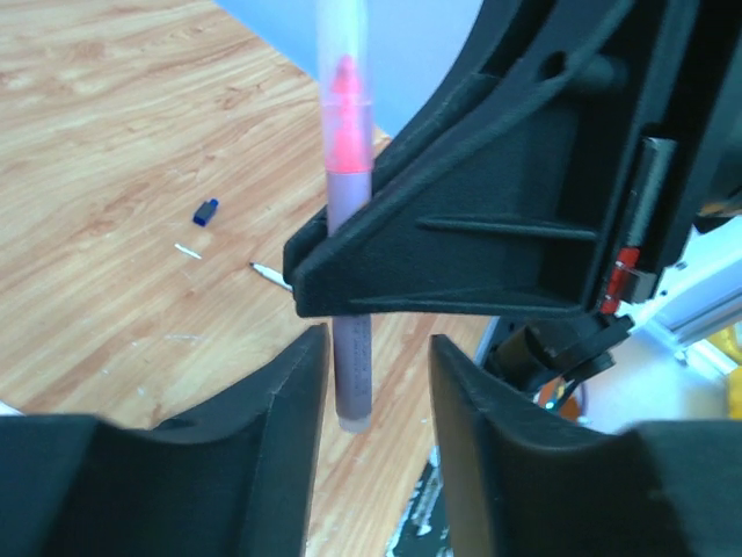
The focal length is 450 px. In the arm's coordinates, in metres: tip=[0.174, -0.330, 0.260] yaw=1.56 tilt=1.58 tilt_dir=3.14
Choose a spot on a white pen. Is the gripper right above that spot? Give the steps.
White pen: at (263, 272)
Where the gripper would land: (375, 338)
Error right in the image ≈ -0.023 m
Error up in the image ≈ 0.209 m
Image right, in the arm's axes = (cos(yaw), sin(yaw)) = (cos(1.56), sin(1.56)) = (0.011, 1.000)
Image up, in the arm's axes = (-sin(yaw), cos(yaw)) = (-1.000, 0.011)
Move = error right × image right + error up × image up = -0.023 × (0.011, 1.000) + 0.209 × (-1.000, 0.011) = (-0.209, -0.021) m
Target = tip + move = (0.174, -0.330) + (-0.209, -0.021) = (-0.035, -0.351) m
Length of the move = √((-0.209)² + (-0.021)²) = 0.210 m
Lined up (within 0.02 m)? 0.210 ≥ 0.02, so no
